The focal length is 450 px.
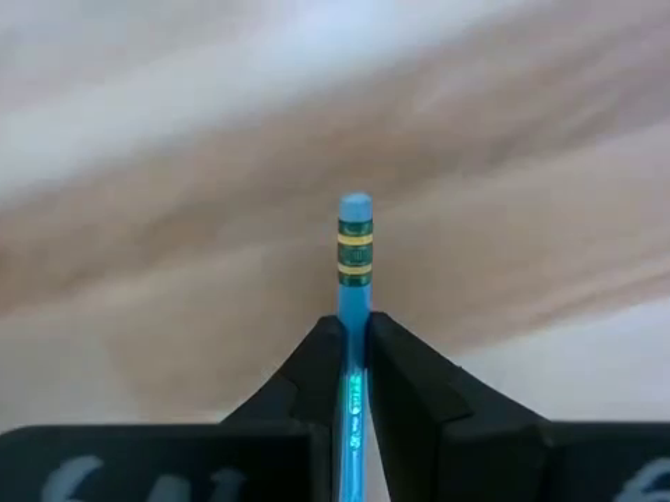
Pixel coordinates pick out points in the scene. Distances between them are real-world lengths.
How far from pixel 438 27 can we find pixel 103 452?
0.105 m

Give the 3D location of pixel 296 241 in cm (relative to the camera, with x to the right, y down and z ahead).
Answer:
(-1.0, -0.2, 11.6)

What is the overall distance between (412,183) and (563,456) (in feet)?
0.272

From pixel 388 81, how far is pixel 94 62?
0.069 meters

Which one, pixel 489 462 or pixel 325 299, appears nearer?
pixel 489 462

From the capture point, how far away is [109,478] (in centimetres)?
3.5

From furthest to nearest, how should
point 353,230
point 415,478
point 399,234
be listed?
point 399,234 → point 353,230 → point 415,478

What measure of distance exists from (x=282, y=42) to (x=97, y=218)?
0.208 feet

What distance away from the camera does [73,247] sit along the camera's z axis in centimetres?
11.4

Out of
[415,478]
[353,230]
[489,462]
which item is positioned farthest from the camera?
[353,230]

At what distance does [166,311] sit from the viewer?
0.392ft

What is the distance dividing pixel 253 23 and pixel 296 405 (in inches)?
3.32

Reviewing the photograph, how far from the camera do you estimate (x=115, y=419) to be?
5.03 inches

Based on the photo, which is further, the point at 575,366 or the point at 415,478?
the point at 575,366

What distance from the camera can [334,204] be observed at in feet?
0.372

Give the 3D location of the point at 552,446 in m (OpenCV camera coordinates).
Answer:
(0.017, 0.016, 0.036)

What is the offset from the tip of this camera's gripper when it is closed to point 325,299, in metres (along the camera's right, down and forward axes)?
(-0.007, -0.007, 0.010)

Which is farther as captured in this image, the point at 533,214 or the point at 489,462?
the point at 533,214

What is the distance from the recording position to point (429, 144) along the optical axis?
0.362 feet

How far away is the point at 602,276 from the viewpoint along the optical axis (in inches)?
4.74

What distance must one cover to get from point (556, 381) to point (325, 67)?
0.104 metres

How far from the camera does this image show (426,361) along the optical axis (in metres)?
0.079

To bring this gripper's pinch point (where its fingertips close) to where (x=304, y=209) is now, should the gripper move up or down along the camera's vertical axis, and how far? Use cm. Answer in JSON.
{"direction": "up", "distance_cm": 3.1}

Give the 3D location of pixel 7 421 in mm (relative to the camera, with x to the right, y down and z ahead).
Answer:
(-97, 51, 127)

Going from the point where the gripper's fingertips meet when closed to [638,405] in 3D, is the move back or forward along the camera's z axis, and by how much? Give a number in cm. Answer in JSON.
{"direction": "forward", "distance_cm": 2.1}

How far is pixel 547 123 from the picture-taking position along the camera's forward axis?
4.33 inches

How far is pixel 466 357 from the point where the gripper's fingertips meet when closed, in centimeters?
3.7
